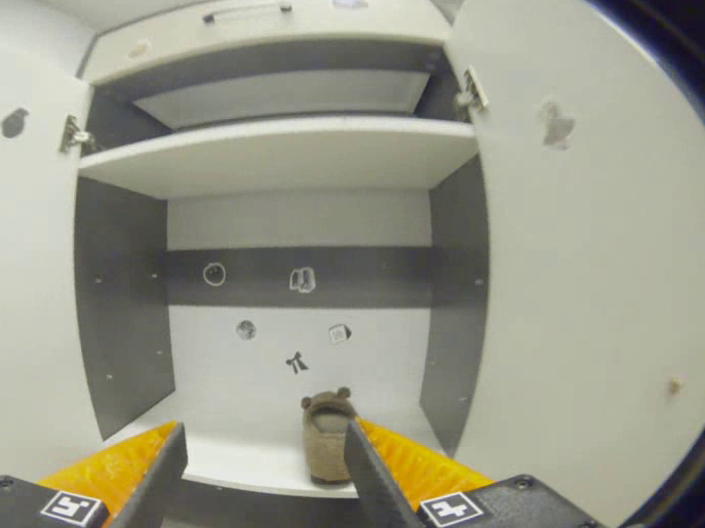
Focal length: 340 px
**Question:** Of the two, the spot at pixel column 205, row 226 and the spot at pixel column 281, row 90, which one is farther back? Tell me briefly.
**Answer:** The spot at pixel column 205, row 226 lies farther out.

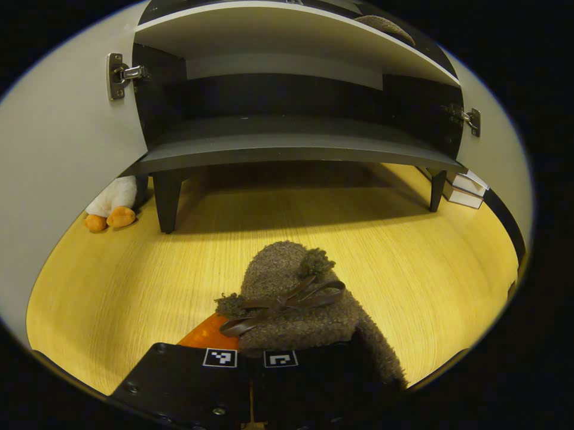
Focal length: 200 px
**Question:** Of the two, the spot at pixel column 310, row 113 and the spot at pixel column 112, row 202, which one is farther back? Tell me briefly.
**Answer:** The spot at pixel column 310, row 113 lies farther out.

